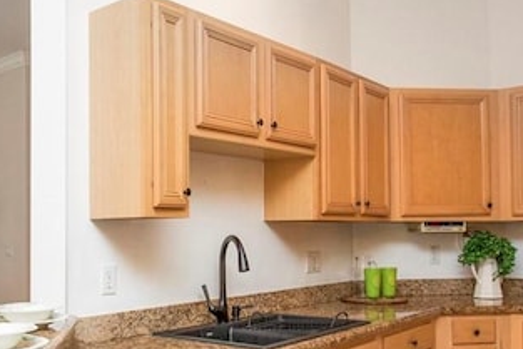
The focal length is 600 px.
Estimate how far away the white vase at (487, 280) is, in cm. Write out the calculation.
Edges: (487, 258), (487, 301)
Physical size: about 25.6 cm
Size in the image = 301 - 258 = 43 px
Distance = focal length * physical size / size in the image = 600 * 25.6 / 43 = 357.2 cm
